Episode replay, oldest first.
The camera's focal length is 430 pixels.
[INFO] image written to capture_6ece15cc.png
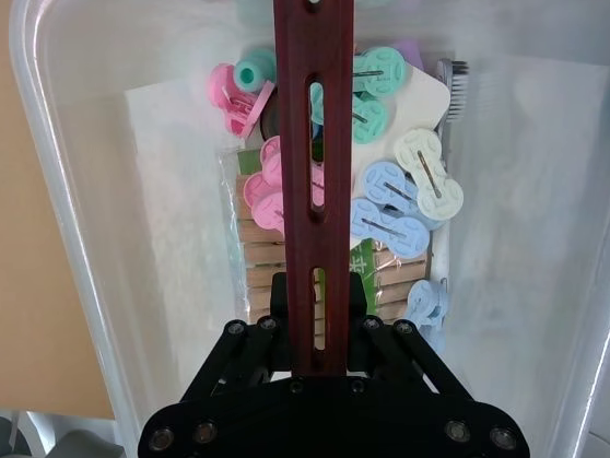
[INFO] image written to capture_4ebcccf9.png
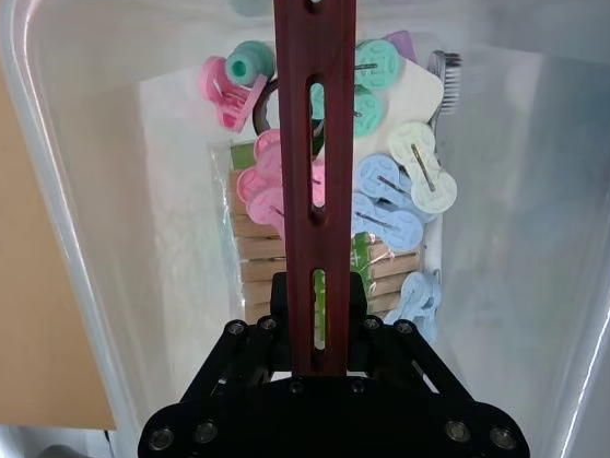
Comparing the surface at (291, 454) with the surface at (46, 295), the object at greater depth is the surface at (46, 295).
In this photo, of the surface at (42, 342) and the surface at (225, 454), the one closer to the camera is the surface at (225, 454).
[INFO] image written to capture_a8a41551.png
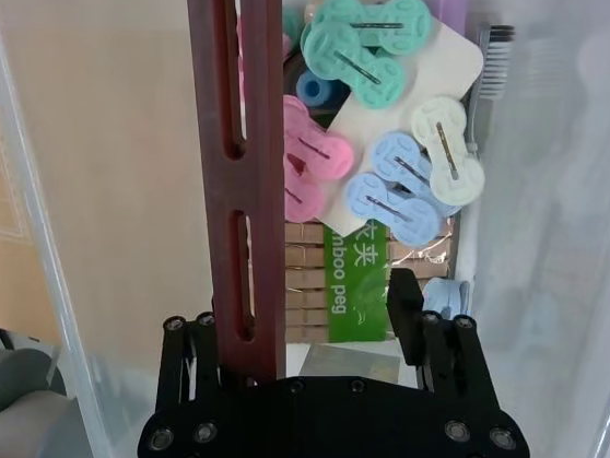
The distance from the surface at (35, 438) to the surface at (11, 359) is 12.1 cm.
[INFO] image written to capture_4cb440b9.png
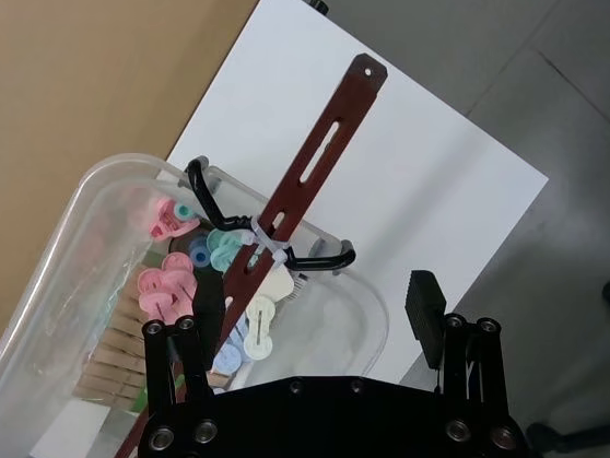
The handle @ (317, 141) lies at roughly 20.7 cm from the camera.
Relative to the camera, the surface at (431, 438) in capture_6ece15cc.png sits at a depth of 10.6 cm.
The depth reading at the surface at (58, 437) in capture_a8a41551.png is 45.5 cm.
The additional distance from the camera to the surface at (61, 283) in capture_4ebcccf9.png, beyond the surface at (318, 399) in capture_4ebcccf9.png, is 31.2 cm.
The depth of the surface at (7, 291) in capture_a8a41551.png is 47.2 cm.
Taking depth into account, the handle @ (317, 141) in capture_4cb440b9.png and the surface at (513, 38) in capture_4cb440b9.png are 125.9 cm apart.
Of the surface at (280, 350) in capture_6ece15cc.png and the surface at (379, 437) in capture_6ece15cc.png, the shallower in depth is the surface at (379, 437) in capture_6ece15cc.png.
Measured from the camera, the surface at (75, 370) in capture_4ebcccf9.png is 46.3 cm away.
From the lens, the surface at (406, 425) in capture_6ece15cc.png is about 10.9 cm away.
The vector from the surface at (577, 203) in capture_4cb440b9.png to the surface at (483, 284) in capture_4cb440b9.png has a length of 37.6 cm.
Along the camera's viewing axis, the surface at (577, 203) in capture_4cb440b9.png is 136.0 cm out.
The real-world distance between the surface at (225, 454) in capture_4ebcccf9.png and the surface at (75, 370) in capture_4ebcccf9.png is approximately 44.6 cm.
